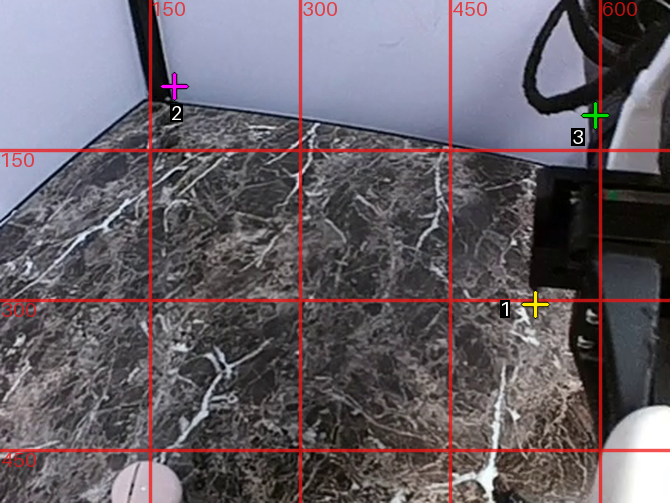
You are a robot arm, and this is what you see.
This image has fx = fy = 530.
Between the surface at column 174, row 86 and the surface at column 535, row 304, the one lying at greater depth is the surface at column 174, row 86.
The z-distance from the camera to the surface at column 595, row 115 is 20 cm.
